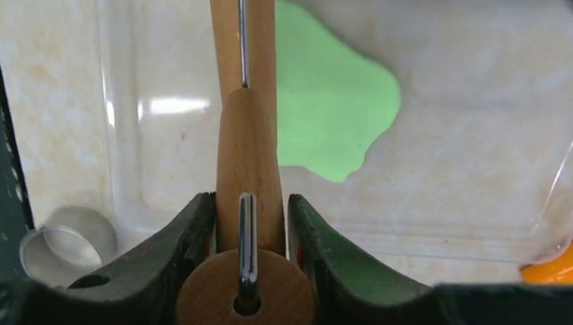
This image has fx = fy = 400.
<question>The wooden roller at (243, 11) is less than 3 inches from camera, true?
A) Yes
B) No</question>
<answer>B)</answer>
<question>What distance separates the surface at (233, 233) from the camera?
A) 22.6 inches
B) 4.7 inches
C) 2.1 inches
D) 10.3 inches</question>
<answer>B)</answer>
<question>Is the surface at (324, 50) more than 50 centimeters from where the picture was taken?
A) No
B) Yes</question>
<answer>A)</answer>
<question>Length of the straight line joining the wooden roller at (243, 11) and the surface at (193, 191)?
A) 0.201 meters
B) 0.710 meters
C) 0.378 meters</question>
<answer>A)</answer>
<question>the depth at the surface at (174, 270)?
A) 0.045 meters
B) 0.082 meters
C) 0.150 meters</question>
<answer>B)</answer>
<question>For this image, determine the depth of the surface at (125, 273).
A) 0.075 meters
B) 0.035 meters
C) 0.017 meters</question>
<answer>A)</answer>
